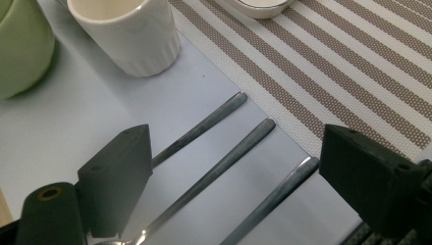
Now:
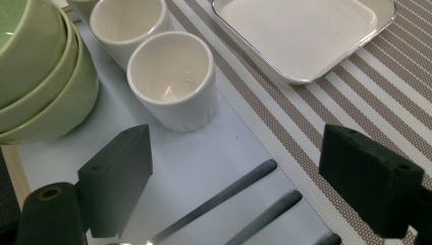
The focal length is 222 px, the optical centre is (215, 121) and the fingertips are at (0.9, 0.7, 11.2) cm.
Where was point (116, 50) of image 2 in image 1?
out of view
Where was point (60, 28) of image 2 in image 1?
out of view
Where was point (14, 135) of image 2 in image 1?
out of view
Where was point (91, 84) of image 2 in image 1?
[41, 34]
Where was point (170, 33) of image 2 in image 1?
out of view
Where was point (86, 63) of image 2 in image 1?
[28, 5]
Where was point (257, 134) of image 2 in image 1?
[225, 70]
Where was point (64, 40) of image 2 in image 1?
out of view
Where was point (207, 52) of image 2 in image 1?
out of view
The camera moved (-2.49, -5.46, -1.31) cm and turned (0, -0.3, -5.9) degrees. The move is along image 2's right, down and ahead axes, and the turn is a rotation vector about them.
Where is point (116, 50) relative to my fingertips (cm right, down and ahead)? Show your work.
In image 1: out of view, so can't triangulate
Depth by eye ~ 17.3 cm
Right of the camera = (x - centre x) * depth / focal length = (116 - 215) * 17.3 / 222 = -7.7 cm
Down from the camera = (y - centre y) * depth / focal length = (50 - 121) * 17.3 / 222 = -5.5 cm
Offset = (right, down, depth) - fingertips = (-7.7, -5.5, 17.3) - (0.9, 0.7, 11.2) = (-8.6, -6.2, 6.1) cm
Between the fingers? no
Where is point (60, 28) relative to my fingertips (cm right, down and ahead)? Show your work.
In image 1: out of view, so can't triangulate
Depth by eye ~ 15.6 cm
Right of the camera = (x - centre x) * depth / focal length = (60 - 215) * 15.6 / 222 = -10.9 cm
Down from the camera = (y - centre y) * depth / focal length = (28 - 121) * 15.6 / 222 = -6.5 cm
Offset = (right, down, depth) - fingertips = (-10.9, -6.5, 15.6) - (0.9, 0.7, 11.2) = (-11.8, -7.2, 4.4) cm
Between the fingers? no
